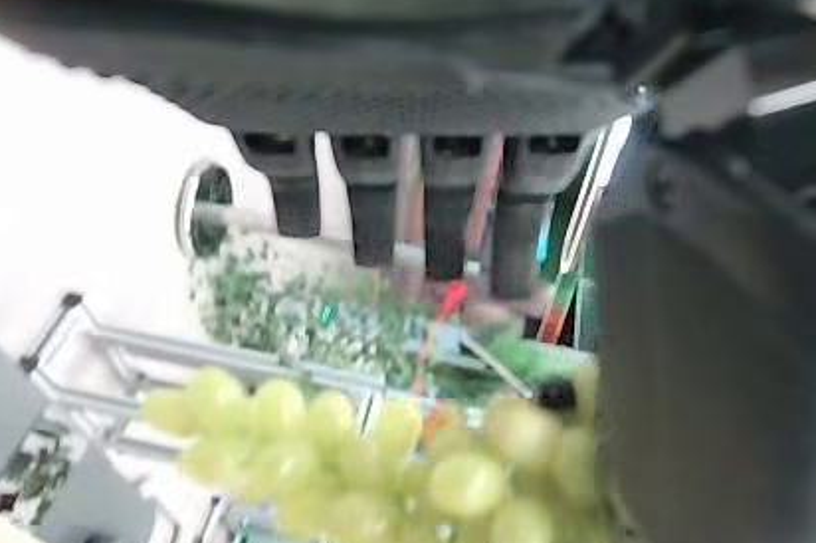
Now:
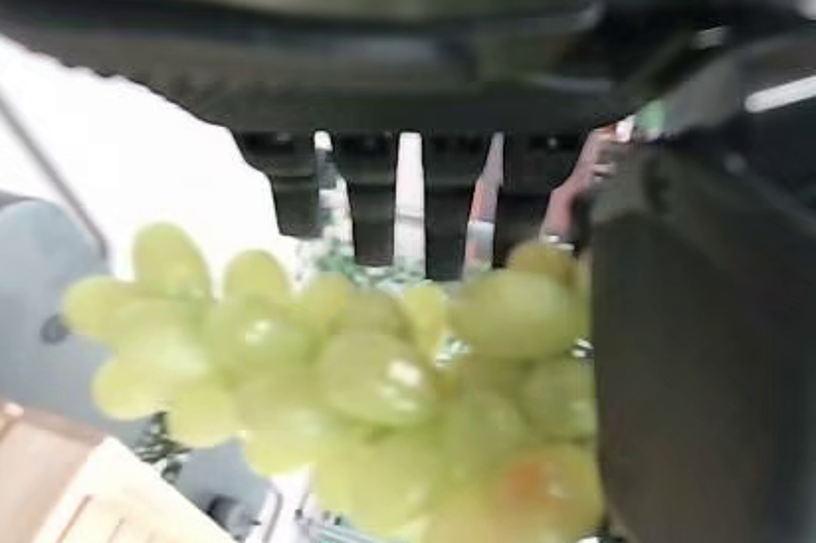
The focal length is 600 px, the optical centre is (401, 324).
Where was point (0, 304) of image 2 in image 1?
out of view
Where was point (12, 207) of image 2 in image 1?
out of view
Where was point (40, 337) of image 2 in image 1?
out of view
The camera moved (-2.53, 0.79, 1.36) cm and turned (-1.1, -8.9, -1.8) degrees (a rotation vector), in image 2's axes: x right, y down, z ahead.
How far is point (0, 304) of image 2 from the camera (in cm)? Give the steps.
Same point in image 1: out of view, so can't triangulate
Estimated depth ≈ 41.0 cm
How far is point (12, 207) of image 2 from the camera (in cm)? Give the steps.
Same point in image 1: out of view, so can't triangulate
Estimated depth ≈ 40.0 cm
